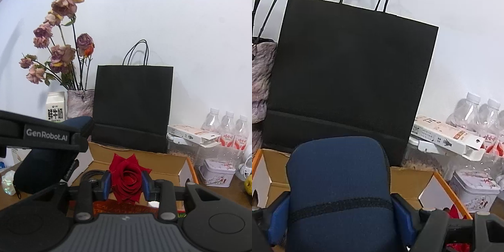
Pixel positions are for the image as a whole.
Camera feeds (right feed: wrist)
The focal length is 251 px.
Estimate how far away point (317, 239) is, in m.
0.115
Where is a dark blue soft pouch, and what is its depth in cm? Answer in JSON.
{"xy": [340, 184], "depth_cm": 13.4}
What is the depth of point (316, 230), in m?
0.118
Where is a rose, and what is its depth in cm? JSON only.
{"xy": [456, 211], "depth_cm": 36.7}
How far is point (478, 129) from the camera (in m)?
0.512
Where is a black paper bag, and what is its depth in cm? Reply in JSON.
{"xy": [350, 77], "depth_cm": 40.0}
